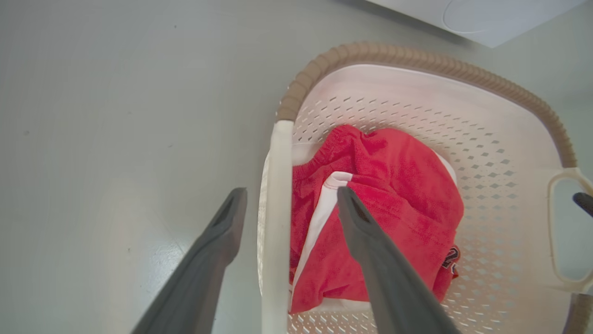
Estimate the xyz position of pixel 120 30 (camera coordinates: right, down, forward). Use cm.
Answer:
(-18.0, -13.6, 23.0)

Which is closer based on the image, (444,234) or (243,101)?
(444,234)

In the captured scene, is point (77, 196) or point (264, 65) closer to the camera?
point (77, 196)

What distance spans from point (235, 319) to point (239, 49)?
0.29 metres

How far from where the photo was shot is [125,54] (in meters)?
0.23

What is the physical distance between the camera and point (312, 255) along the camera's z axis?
19.6 cm

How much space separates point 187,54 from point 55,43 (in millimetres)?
124

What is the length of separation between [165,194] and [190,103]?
0.320 feet

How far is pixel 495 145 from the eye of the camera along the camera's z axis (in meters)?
0.21

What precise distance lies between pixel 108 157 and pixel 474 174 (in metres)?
0.38

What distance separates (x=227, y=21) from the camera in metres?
0.26

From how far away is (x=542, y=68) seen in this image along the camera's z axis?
1.469 feet

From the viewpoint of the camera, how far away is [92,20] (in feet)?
0.73

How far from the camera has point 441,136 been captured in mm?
224

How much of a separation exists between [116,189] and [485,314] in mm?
392

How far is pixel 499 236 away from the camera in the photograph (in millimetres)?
236

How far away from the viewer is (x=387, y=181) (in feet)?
0.66

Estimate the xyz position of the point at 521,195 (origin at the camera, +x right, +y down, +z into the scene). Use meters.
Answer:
(0.232, 0.035, 0.219)

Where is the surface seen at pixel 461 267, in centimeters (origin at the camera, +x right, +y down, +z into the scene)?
(19.9, 12.6, 26.0)

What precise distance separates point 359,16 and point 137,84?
293 millimetres

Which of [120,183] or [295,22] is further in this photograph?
[295,22]
